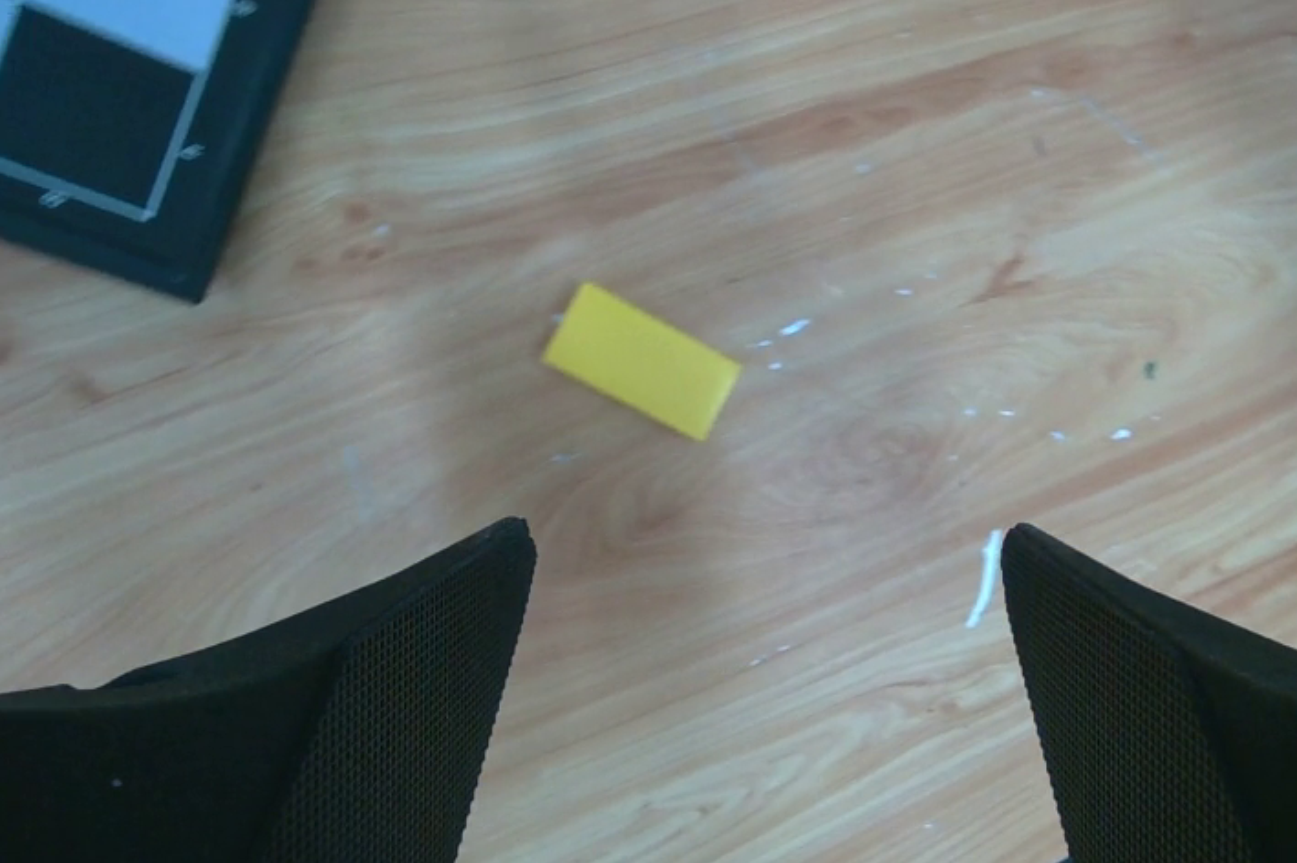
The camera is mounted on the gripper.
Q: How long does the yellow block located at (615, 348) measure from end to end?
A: 0.049 metres
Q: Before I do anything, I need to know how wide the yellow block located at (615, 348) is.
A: 0.024 metres
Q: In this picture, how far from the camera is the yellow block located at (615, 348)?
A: 0.218 metres
